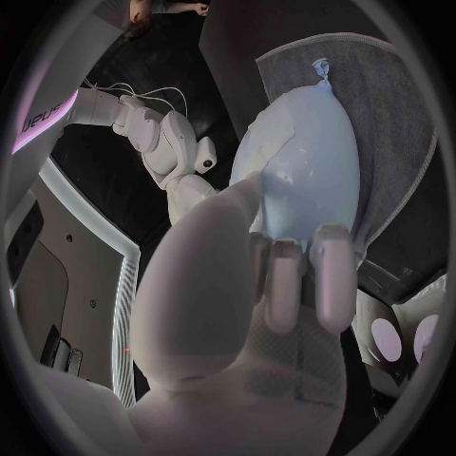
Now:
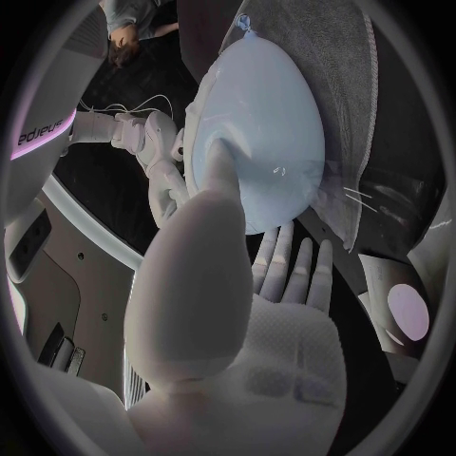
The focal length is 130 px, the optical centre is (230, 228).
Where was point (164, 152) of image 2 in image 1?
[188, 163]
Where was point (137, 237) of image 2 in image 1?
[128, 222]
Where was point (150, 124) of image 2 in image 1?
[170, 127]
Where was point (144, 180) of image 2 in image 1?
[141, 163]
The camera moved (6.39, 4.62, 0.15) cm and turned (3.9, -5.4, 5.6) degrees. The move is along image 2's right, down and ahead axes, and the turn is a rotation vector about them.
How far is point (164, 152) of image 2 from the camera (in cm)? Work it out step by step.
Match in image 1: (188, 163)
Lens distortion: too large to triangulate
Estimated depth ≈ 20.9 cm
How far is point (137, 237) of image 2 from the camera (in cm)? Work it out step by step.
Match in image 1: (128, 222)
Lens distortion: too large to triangulate
Estimated depth ≈ 138.1 cm
